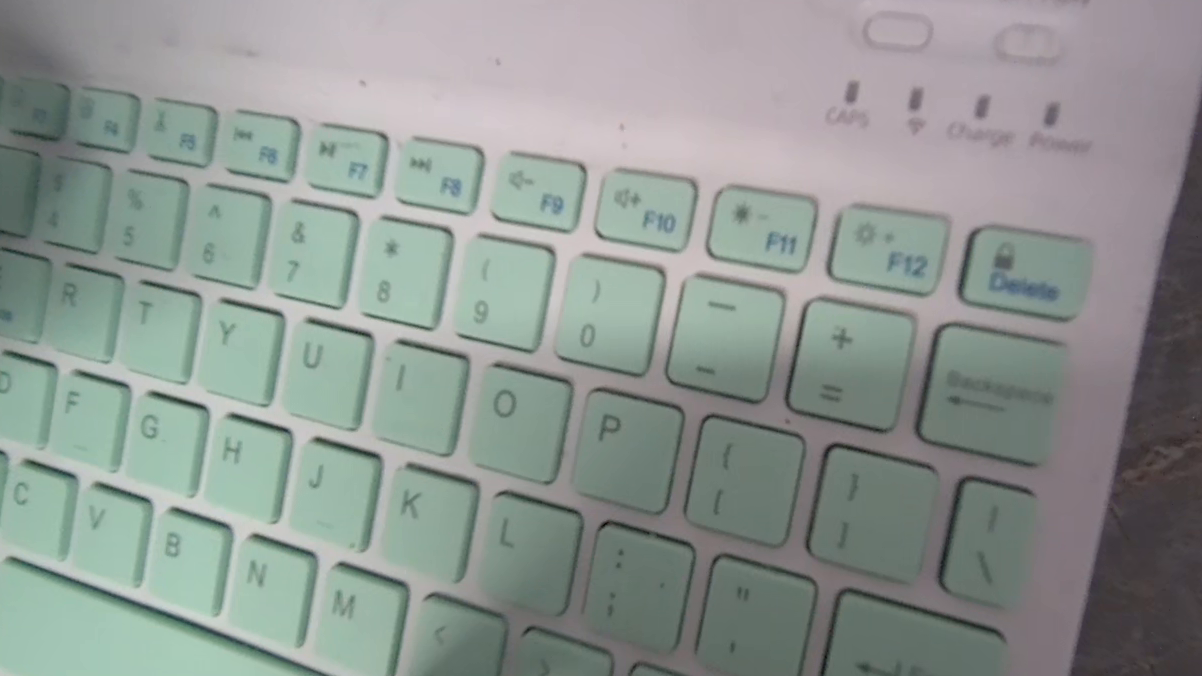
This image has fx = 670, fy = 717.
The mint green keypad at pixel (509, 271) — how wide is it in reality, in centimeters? about 1.4 centimeters
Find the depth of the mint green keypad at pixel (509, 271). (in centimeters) about 10.3 centimeters
